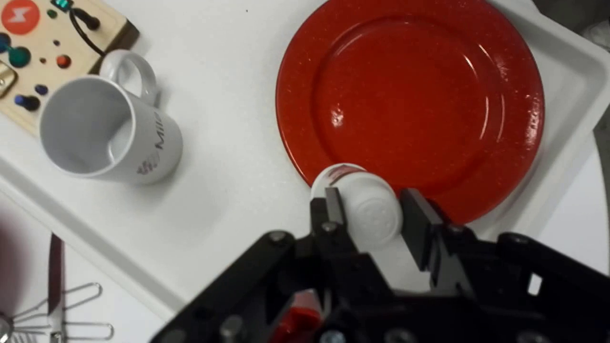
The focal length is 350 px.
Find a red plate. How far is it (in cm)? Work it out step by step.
Pixel: (410, 98)
Edge pixels: (277, 111), (543, 111)
Apparent size = 543 - 277 = 266 px
Actual size ≈ 25.8 cm
Depth = focal length · actual size / apparent size = 350 · 25.8 / 266 = 33.9 cm
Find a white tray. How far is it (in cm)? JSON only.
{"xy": [164, 232], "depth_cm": 37.1}
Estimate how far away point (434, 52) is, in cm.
36.6
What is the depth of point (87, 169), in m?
0.325
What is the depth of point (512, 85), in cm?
34.6
